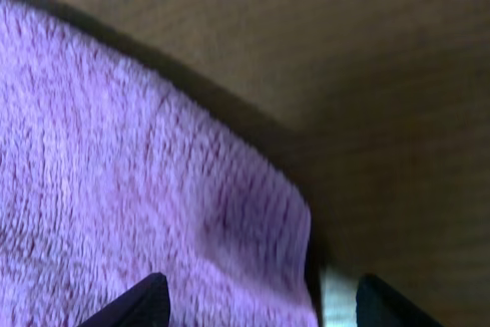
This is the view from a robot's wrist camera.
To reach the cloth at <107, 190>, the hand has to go left.
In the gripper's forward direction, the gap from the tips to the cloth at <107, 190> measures 4.5 centimetres.
